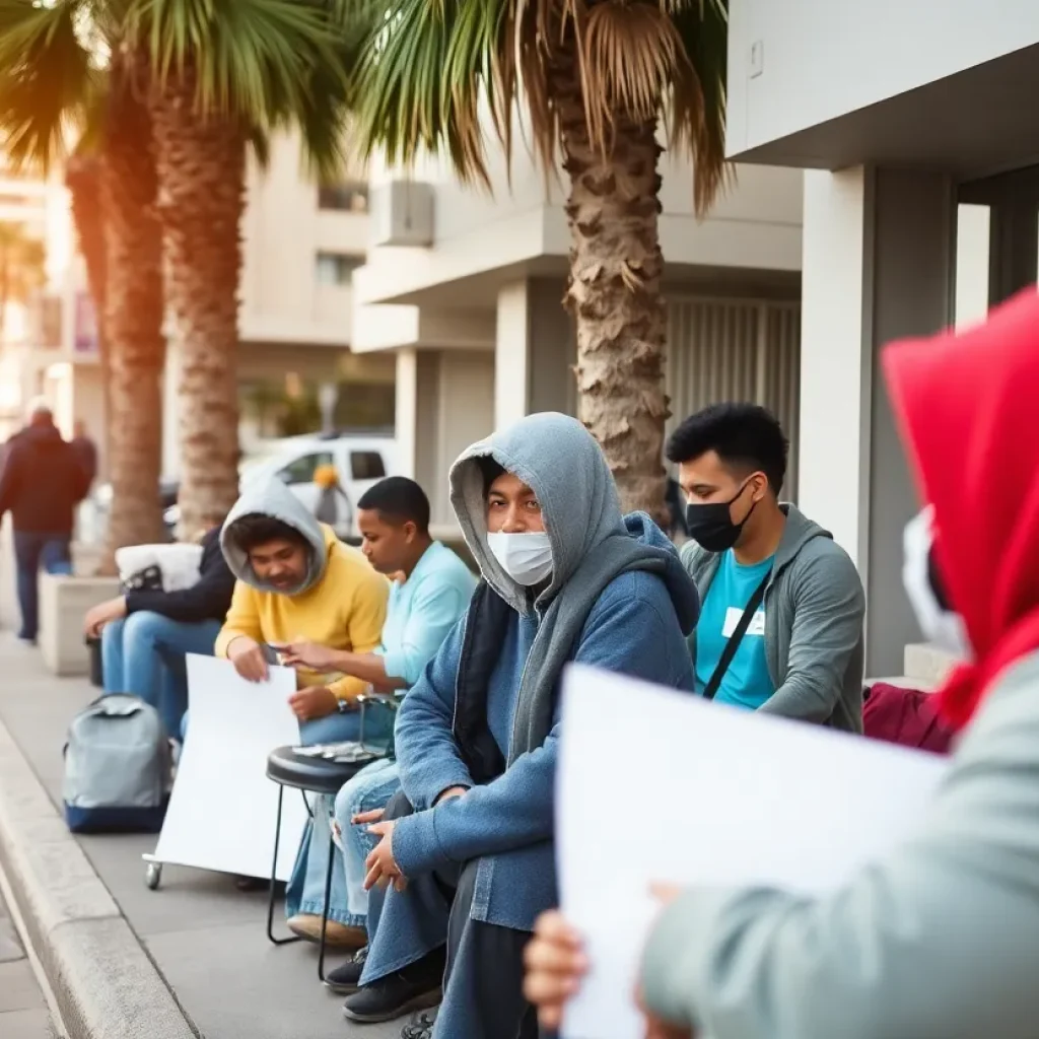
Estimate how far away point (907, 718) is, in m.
4.154
